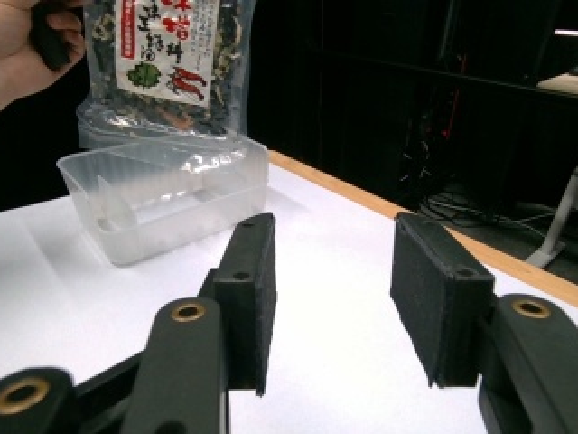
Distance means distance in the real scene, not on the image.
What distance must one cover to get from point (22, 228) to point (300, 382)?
1.344 ft

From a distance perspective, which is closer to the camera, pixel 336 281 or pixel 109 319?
pixel 109 319

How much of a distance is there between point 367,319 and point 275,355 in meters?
0.100

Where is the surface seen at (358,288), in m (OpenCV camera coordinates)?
(0.075, 0.077, 0.421)

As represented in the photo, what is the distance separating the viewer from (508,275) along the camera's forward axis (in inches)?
17.51

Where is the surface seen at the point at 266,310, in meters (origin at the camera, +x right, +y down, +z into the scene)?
(-0.005, 0.019, 0.082)

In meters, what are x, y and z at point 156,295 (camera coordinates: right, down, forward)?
(-0.135, 0.080, 0.403)

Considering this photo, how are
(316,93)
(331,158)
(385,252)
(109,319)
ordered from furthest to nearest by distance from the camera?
1. (331,158)
2. (316,93)
3. (385,252)
4. (109,319)

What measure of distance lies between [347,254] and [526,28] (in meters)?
1.488

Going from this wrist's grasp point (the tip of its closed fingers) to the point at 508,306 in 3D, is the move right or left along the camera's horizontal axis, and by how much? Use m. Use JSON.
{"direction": "right", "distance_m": 0.024}

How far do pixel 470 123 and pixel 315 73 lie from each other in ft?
3.043

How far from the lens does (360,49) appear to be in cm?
164.3

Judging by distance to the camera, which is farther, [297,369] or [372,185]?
[372,185]

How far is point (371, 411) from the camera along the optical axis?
29.8 cm

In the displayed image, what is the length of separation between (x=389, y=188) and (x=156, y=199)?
1432 mm

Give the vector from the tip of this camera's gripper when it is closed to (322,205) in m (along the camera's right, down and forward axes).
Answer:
(0.038, -0.024, 0.469)

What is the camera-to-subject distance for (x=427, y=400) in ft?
1.008

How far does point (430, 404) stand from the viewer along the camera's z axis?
0.304 metres

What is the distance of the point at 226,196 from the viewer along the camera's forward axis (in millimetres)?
486

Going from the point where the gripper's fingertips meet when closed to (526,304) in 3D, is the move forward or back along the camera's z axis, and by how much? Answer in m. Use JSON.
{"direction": "back", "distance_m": 0.048}

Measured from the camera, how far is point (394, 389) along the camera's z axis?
31.5 cm

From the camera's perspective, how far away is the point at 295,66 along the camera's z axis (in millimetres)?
1487

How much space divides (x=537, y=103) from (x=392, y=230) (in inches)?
29.28

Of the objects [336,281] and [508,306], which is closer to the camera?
[508,306]

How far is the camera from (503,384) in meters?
0.061

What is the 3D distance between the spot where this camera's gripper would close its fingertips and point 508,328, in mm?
58

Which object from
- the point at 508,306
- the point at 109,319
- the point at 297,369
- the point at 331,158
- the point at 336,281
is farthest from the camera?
the point at 331,158
